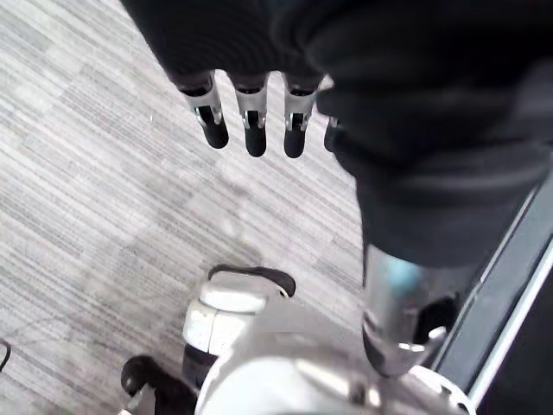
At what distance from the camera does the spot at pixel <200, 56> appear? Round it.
3 in
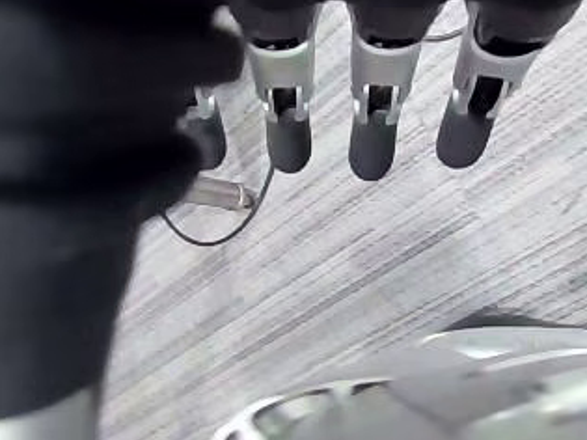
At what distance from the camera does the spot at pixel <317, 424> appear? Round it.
6 in
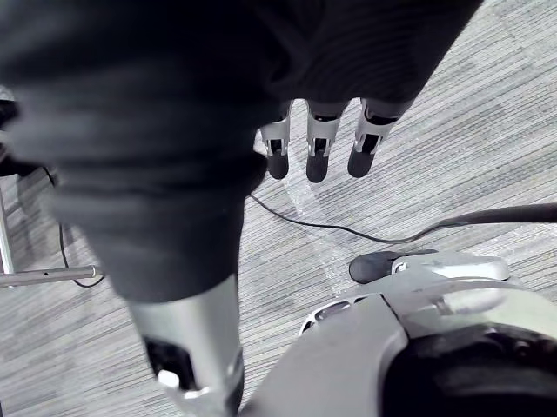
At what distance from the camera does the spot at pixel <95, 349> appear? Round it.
29 in
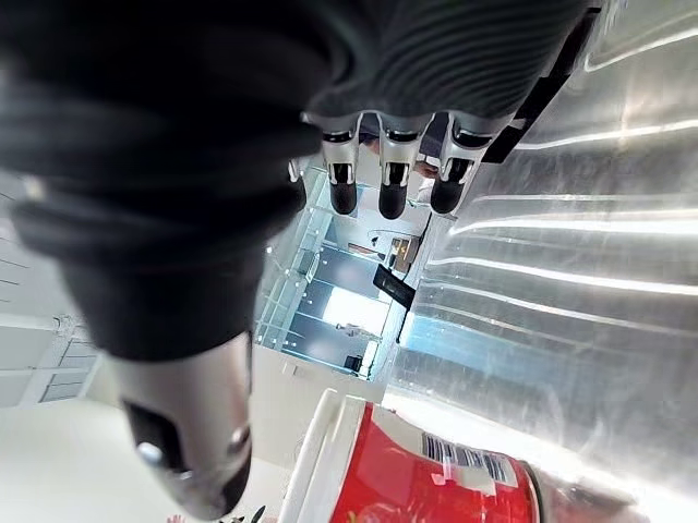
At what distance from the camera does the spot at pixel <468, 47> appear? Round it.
3 in
